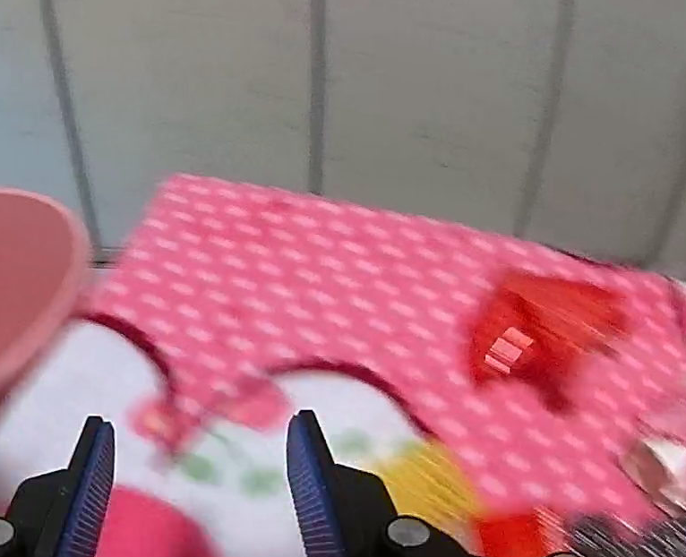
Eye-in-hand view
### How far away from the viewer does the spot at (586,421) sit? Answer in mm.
249 mm

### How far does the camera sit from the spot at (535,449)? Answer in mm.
235 mm

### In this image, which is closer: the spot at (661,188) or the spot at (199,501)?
the spot at (199,501)

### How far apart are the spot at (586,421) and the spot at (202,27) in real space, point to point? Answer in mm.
705 mm

